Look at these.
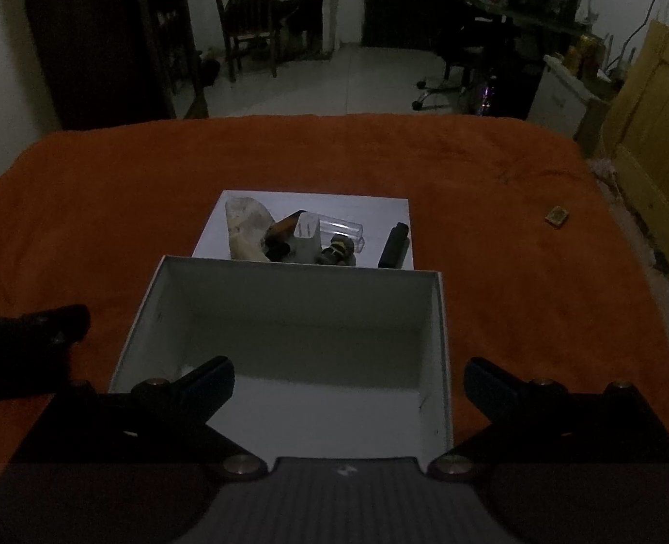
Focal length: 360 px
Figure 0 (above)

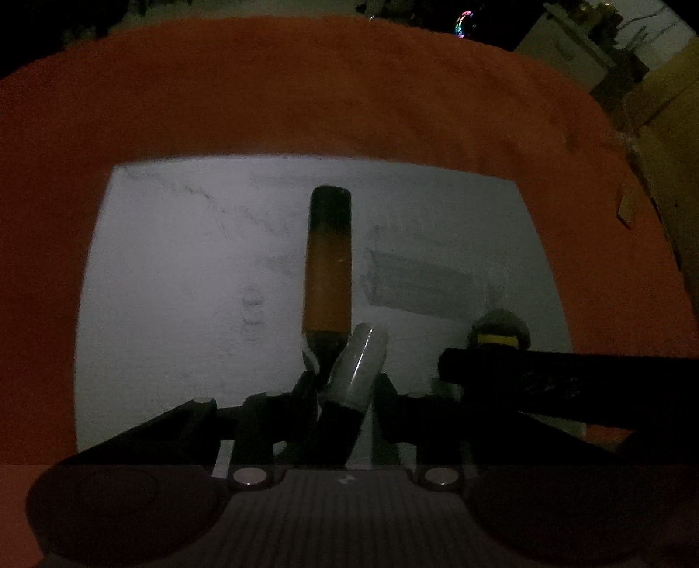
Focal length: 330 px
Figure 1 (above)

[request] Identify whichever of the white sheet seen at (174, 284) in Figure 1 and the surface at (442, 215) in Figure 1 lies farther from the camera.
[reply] the surface at (442, 215) in Figure 1
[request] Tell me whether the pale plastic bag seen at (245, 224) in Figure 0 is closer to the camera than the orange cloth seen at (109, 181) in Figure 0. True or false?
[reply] true
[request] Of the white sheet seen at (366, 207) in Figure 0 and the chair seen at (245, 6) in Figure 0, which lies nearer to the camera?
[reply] the white sheet
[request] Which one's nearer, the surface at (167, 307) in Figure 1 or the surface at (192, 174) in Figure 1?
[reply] the surface at (167, 307) in Figure 1
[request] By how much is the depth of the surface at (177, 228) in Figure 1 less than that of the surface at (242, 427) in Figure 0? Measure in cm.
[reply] 24.4 cm
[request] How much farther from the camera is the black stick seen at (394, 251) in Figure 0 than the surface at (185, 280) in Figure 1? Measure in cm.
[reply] 36.5 cm
